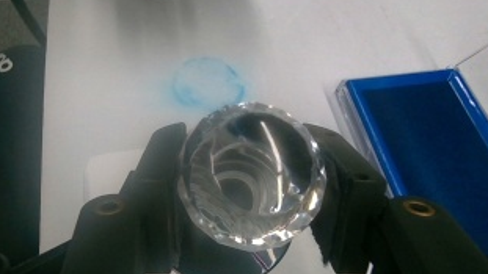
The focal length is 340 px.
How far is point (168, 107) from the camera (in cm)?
22.0
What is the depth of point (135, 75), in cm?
22.9
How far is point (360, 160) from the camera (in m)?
0.084
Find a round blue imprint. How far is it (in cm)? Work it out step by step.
Pixel: (207, 86)
Edge pixels: (173, 83), (242, 83)
Apparent size = 242 − 173 = 69 px
Real size ≈ 4.7 cm
Depth = focal length × real size ÷ apparent size = 340 × 4.7 ÷ 69 = 23.2 cm
